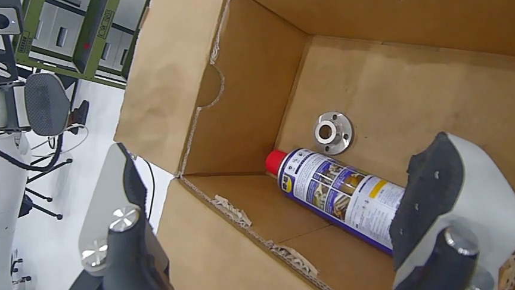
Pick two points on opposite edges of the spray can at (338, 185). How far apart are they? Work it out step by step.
True size ≈ 6.1 cm
Opposite edges: (323, 216), (348, 166)
Apparent size = √((348 − 323)² + (216 − 166)²) = 56 px
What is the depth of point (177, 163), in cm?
32.7
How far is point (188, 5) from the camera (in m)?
0.323
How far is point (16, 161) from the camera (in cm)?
33.3
